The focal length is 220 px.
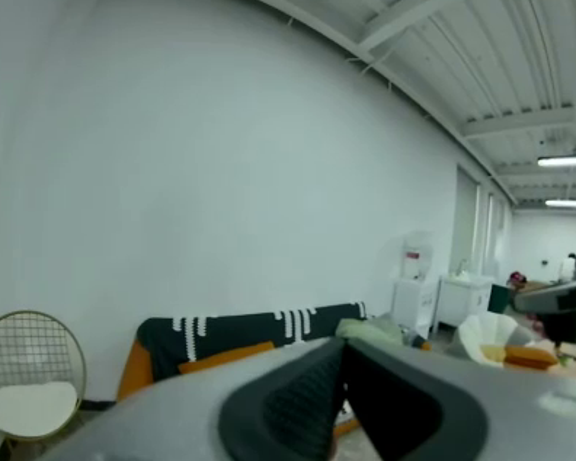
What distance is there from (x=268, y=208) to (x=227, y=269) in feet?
1.500

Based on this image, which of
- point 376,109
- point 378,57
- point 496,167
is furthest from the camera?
point 496,167

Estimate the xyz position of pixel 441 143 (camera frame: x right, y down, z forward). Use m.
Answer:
(1.886, -1.134, 2.226)

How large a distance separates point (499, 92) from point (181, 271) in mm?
3170

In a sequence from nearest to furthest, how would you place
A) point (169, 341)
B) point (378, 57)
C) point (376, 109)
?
1. point (169, 341)
2. point (378, 57)
3. point (376, 109)

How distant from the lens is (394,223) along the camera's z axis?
1.930 meters

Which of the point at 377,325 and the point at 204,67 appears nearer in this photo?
the point at 204,67

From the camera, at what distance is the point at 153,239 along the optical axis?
1159mm

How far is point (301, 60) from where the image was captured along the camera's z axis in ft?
4.705

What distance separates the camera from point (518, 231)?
388.6 centimetres

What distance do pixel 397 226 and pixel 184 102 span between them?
1.987m

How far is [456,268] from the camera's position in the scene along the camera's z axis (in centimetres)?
277.3

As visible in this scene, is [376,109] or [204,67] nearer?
[204,67]

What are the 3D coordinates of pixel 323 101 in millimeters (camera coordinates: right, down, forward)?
(243, -1002, 1535)

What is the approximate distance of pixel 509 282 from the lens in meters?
3.185

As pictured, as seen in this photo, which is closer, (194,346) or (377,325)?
(194,346)

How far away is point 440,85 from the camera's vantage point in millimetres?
1670

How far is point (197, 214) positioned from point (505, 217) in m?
6.343

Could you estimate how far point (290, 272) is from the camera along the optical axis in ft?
4.954

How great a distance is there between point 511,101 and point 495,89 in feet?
0.922

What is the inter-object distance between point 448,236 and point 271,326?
2511 millimetres

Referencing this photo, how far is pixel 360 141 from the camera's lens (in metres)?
1.697

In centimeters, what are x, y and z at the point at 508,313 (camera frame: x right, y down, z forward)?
(378.9, 150.6, 251.6)
